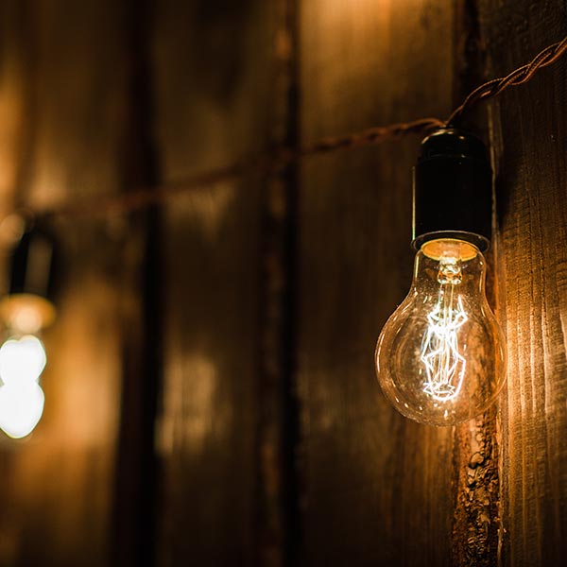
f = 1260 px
Input: I need to know: is the black bulb holder at (453, 190) over 30 cm from the camera? Return a boolean.
Output: True
Input: Range to the bulb filament coil at (445, 337)?
Output: Roughly 58 cm
Input: How far is the bulb filament coil at (445, 337) from the black bulb holder at (453, 190)?
Output: Roughly 7 cm
Input: From the camera, how far is the bulb glass envelope at (442, 338)?
Output: Roughly 58 cm
Input: From the camera, how far is the surface at (479, 359)?
Output: Roughly 57 cm
Input: Can you tell if the surface at (220, 38) is more than 50 cm away from the camera? Return a boolean.
Output: True
Input: How distant is the bulb glass envelope at (442, 338) from the surface at (220, 38)?
Output: Roughly 36 cm
